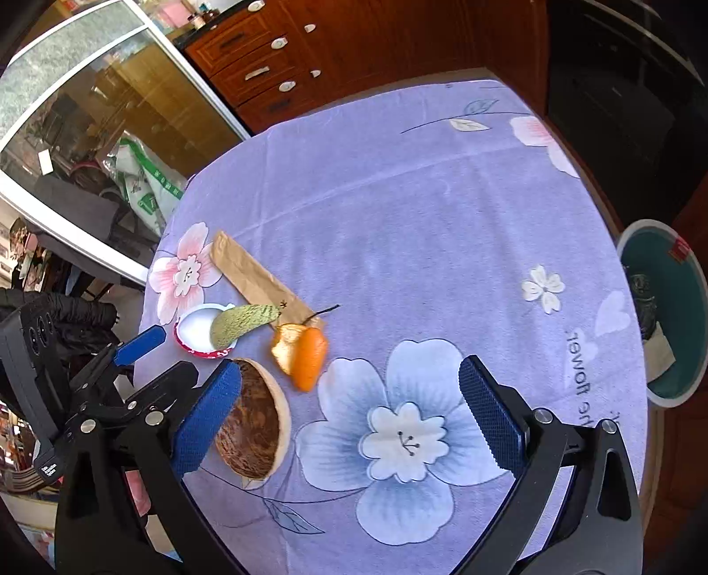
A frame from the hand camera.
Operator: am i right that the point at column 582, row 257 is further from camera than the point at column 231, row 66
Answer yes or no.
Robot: No
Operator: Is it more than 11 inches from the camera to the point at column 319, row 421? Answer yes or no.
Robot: No
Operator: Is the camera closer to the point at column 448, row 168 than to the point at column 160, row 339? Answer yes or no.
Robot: No
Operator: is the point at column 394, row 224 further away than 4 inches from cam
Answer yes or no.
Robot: Yes
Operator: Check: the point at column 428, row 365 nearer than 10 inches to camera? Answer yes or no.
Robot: Yes
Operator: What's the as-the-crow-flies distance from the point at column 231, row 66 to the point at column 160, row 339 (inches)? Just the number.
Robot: 49.2
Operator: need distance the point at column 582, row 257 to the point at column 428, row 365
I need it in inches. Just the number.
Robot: 6.4
